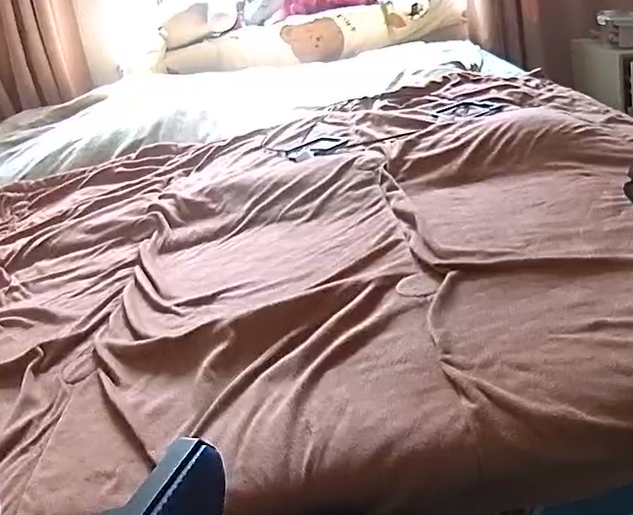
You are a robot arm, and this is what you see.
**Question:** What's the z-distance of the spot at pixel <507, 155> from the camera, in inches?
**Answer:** 31.3

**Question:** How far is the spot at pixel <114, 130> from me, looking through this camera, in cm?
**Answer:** 125.1

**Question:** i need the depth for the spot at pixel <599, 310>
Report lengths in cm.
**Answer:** 46.9

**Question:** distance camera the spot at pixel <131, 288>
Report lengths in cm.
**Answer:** 70.5

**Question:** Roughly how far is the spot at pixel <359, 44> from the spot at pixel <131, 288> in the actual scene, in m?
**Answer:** 1.263

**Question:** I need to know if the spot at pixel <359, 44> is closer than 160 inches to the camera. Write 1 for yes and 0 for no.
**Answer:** 1

